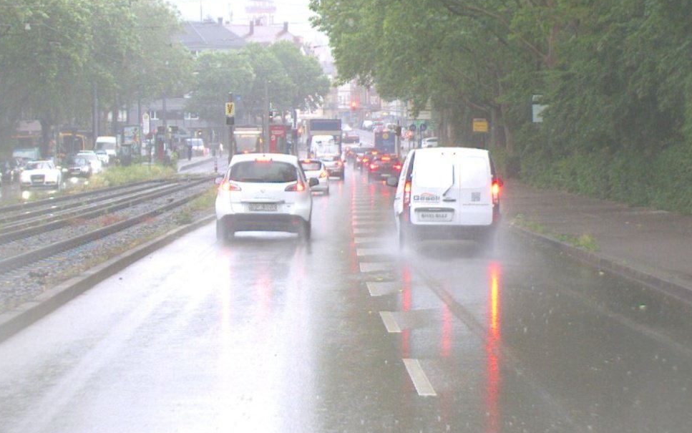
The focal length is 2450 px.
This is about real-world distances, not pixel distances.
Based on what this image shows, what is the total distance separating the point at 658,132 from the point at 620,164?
38.0 feet

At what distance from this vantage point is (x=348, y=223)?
149 feet

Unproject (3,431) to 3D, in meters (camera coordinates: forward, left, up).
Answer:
(13.40, 1.87, -1.17)

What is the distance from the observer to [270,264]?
1783 inches

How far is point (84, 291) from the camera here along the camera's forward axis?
2566 centimetres

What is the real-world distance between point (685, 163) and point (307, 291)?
20.5 metres

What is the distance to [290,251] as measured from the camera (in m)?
45.4

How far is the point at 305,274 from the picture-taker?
45492 millimetres

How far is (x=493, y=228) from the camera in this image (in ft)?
136

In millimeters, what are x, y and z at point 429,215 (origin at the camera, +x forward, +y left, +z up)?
(41048, -1389, 26)

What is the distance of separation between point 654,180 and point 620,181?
9459 mm

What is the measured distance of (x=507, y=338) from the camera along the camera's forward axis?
41211 millimetres

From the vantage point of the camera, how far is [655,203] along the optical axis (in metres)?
61.6

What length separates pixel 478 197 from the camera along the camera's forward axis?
41.2 metres

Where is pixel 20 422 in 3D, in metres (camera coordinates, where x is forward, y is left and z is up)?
(13.63, 1.81, -1.14)
